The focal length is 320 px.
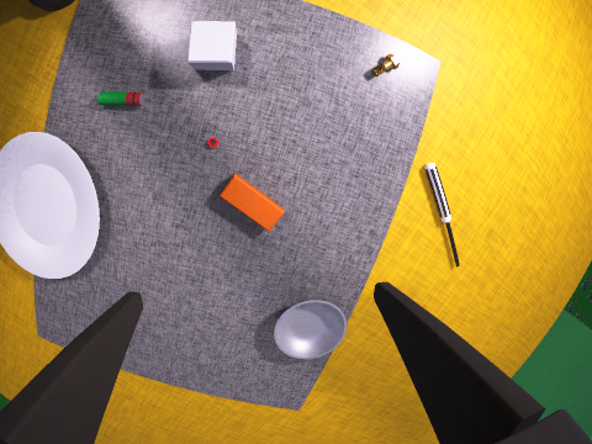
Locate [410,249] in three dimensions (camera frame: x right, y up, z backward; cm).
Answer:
(14.4, -3.4, -37.9)

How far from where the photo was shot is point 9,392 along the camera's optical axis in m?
0.37

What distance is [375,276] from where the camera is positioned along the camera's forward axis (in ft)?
1.25

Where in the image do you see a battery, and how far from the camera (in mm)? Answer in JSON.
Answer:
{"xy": [121, 99], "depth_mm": 269}

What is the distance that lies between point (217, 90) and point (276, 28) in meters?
0.09

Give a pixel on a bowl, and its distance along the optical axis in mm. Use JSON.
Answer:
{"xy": [310, 329], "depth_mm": 384}

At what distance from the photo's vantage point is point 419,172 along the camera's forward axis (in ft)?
1.16

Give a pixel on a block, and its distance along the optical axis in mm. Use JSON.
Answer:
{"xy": [252, 202], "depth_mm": 315}

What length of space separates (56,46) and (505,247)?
25.88 inches

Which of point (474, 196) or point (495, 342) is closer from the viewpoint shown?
point (474, 196)

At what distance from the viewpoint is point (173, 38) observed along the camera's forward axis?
272 mm

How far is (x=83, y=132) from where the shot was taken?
0.28 metres

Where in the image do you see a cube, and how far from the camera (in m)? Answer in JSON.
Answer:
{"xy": [212, 45], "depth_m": 0.246}

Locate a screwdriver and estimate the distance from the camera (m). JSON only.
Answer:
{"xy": [440, 202], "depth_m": 0.354}

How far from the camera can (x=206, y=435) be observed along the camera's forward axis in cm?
43.5

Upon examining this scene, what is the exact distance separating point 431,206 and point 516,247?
19.0 centimetres

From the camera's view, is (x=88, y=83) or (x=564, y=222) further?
(x=564, y=222)

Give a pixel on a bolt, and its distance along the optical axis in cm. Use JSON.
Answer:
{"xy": [386, 65], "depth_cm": 29.9}

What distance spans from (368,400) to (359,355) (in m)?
0.11

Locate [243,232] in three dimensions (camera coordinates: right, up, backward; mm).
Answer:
(-57, -11, -341)

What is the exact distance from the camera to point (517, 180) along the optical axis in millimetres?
378

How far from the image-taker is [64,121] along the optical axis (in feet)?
0.90
